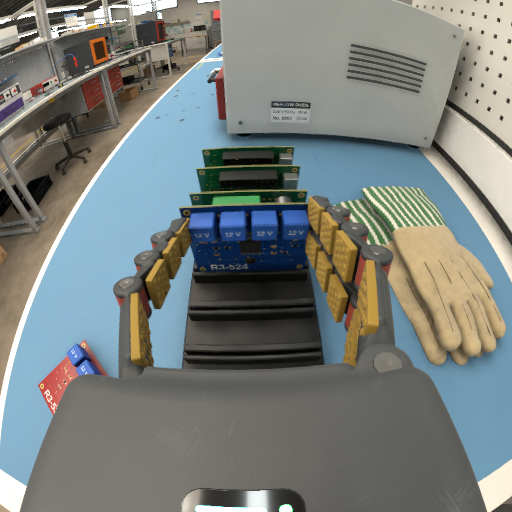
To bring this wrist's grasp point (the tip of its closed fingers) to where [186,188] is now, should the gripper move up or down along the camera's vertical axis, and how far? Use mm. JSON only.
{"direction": "up", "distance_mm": 86}

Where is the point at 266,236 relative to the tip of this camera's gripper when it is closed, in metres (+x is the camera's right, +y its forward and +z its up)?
(0.012, 0.011, 0.001)

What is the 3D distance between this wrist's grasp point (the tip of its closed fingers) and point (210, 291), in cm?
9.5

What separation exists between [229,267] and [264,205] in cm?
7.9

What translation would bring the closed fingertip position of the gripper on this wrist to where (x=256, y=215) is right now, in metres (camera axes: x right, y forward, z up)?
(0.005, 0.009, 0.015)

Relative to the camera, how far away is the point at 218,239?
0.204 metres

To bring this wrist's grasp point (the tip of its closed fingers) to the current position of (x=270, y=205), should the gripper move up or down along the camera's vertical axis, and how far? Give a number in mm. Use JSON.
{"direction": "up", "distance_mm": 23}

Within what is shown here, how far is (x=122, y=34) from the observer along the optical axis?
7155 millimetres

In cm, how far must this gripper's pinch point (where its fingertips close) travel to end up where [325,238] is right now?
5.2

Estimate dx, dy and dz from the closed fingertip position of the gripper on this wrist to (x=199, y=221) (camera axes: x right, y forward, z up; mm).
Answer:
(-35, 6, 11)

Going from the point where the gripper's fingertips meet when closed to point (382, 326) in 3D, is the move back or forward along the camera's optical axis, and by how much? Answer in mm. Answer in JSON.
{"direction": "back", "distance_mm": 101}

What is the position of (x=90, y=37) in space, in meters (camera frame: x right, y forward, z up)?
(-2.533, 2.315, 3.345)

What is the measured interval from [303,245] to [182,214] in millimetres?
101

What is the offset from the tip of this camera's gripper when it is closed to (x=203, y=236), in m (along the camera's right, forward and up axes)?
(-0.032, 0.009, 0.001)

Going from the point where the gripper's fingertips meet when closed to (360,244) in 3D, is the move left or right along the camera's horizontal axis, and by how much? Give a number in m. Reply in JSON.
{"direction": "right", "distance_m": 0.052}

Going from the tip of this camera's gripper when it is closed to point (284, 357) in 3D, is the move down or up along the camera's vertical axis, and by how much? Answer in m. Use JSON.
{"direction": "down", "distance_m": 0.091}

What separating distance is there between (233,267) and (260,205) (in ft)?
0.254

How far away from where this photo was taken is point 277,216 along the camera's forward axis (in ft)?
0.611

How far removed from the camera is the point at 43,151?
2577mm

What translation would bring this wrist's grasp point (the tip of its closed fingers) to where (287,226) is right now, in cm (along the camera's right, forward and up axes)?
(2.6, 0.5, 0.7)
